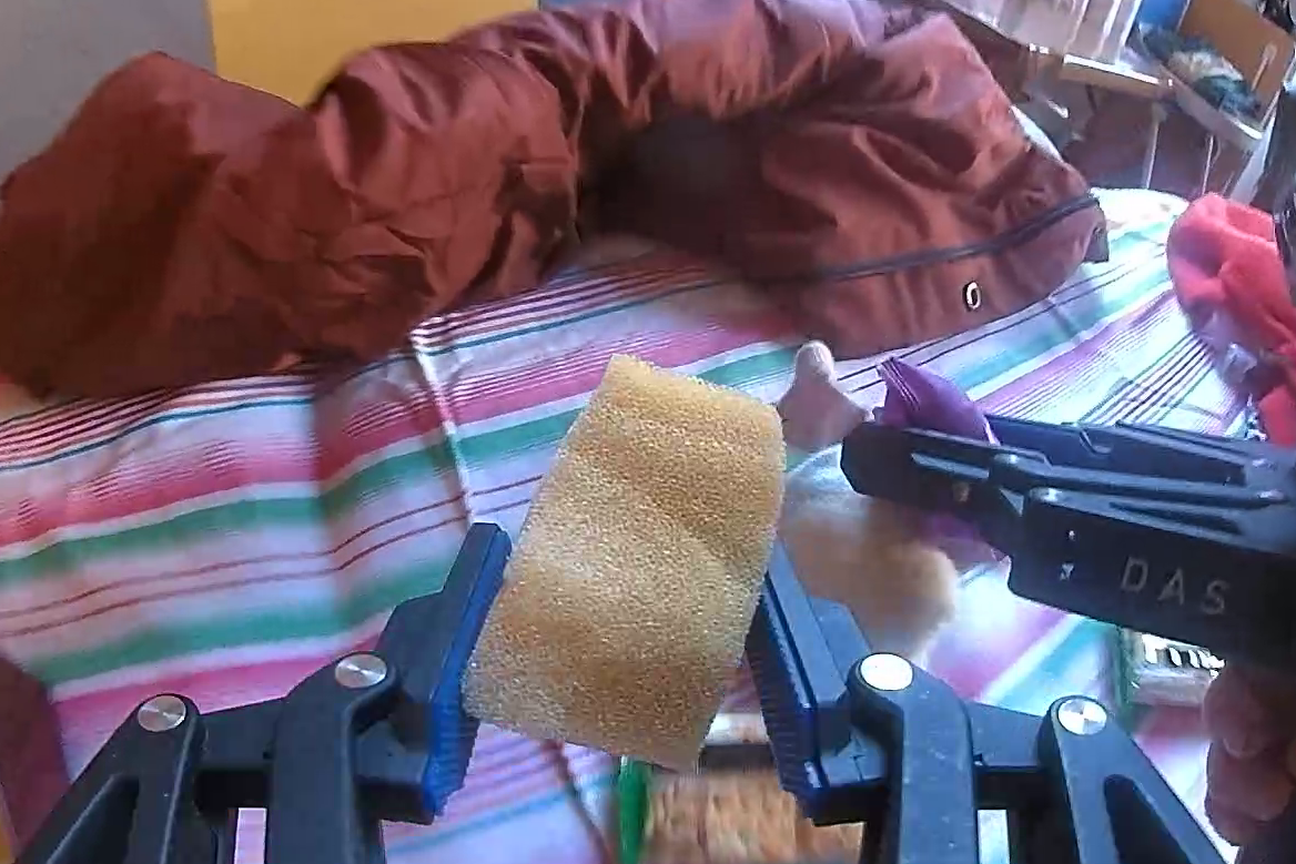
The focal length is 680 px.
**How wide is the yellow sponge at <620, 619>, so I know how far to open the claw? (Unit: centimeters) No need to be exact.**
4 centimeters

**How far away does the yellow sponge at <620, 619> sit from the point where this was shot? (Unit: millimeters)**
95 millimeters

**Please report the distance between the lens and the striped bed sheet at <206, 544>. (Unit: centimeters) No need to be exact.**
21 centimeters

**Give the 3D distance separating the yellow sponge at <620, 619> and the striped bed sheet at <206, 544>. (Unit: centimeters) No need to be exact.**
19 centimeters

